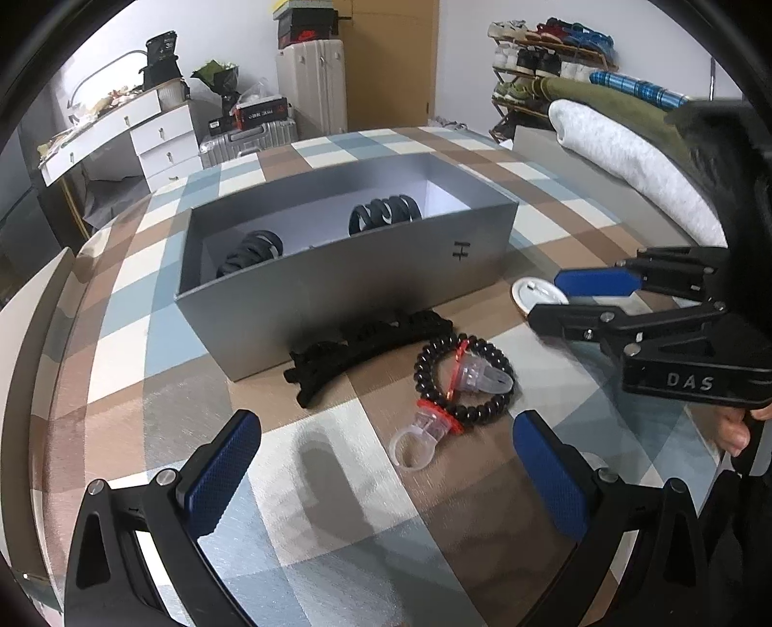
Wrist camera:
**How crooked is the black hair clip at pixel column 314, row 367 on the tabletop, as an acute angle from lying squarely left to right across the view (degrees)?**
31 deg

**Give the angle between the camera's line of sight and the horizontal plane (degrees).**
48 deg

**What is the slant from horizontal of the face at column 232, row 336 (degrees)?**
89 deg

